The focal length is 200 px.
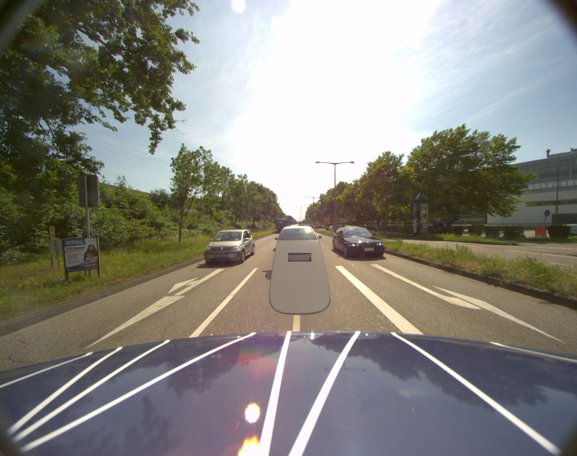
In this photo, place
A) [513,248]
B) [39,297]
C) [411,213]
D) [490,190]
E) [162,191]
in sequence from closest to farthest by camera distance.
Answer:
[39,297]
[513,248]
[162,191]
[490,190]
[411,213]

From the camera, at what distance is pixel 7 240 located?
27.5ft

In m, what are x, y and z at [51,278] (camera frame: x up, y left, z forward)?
(-1.46, 7.25, 6.17)

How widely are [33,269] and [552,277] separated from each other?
51.0 ft

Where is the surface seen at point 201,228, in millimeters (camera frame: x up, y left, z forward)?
(159, 10220, 23369)

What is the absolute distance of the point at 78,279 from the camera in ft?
19.8

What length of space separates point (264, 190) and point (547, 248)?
124ft

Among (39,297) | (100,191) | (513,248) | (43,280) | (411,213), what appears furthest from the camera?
(411,213)

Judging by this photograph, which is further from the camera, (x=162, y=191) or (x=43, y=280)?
(x=162, y=191)

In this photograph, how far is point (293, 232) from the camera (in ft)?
26.5

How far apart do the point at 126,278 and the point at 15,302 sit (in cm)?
210

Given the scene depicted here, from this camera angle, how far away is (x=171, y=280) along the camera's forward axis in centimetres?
675

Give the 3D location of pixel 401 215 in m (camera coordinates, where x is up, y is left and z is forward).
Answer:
(3.51, -27.34, 49.72)

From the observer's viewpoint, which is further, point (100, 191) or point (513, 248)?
point (100, 191)

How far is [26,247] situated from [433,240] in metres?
28.8

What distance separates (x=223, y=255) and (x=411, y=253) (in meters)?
8.03

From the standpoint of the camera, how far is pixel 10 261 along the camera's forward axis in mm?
8153

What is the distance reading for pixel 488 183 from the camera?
86.4 ft

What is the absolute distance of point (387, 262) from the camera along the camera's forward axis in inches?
329

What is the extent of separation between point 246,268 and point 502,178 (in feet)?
117

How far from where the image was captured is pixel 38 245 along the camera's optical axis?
9.03 meters

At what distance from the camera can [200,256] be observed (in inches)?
416

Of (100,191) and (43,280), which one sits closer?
(43,280)
